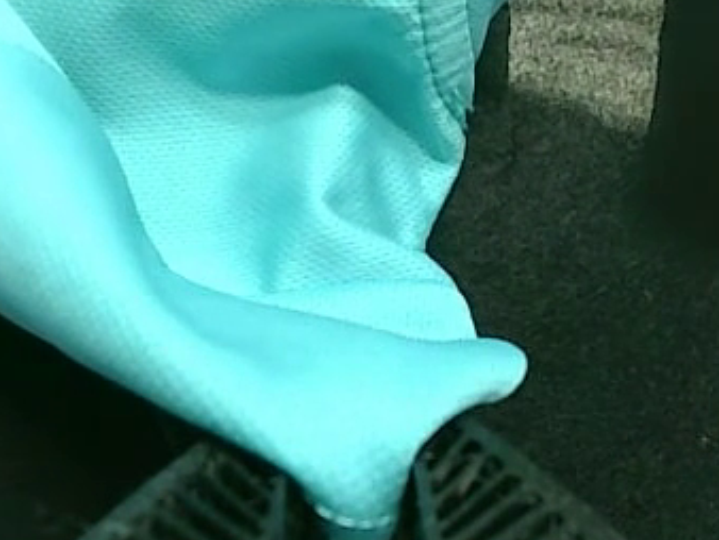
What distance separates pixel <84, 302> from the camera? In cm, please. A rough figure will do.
about 13 cm
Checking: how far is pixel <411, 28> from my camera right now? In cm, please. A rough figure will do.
about 16 cm
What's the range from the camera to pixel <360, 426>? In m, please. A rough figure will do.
about 0.12 m
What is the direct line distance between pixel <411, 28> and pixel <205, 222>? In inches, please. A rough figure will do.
about 2 in
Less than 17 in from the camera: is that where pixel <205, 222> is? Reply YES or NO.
YES
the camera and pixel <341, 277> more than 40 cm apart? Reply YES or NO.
NO
